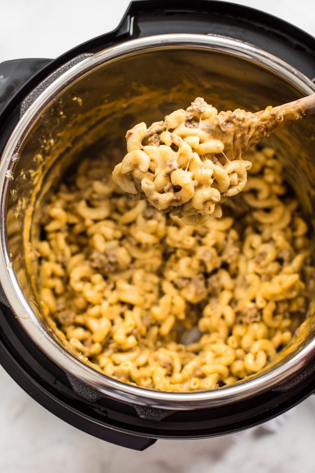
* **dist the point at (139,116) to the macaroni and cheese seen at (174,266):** 4.9 in.
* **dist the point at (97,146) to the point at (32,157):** 3.0 in.
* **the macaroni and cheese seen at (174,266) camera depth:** 25.6 in.
